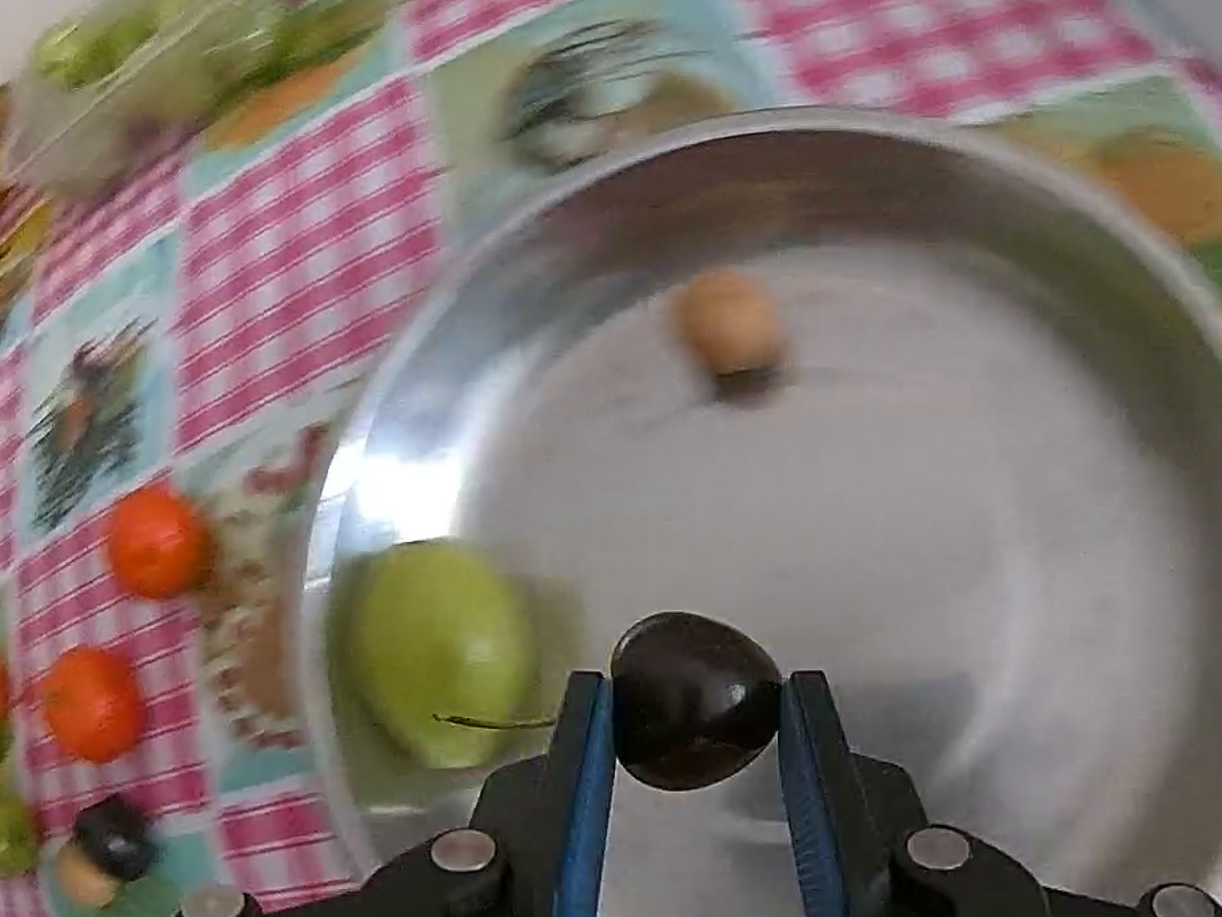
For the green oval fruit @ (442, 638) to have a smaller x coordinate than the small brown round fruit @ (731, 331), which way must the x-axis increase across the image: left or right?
right
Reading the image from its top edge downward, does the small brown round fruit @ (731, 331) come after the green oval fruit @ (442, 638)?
no
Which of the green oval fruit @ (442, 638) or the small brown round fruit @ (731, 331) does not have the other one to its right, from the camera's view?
the small brown round fruit
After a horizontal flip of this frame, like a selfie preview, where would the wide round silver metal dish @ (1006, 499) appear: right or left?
left
